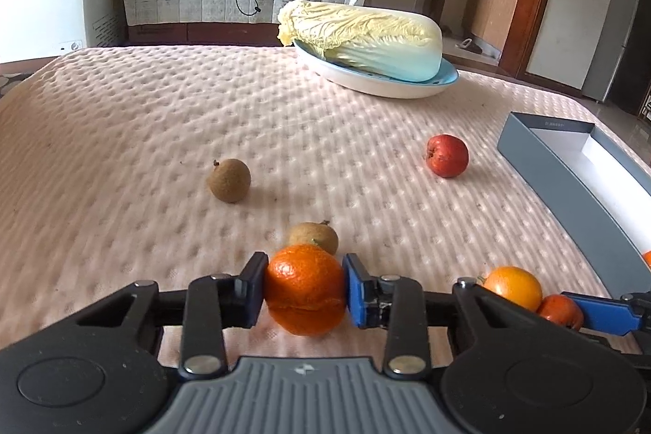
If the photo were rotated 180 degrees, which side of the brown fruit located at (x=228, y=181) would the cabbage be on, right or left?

left

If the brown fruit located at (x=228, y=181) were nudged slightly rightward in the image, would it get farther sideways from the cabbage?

no

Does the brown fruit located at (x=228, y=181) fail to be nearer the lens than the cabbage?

no

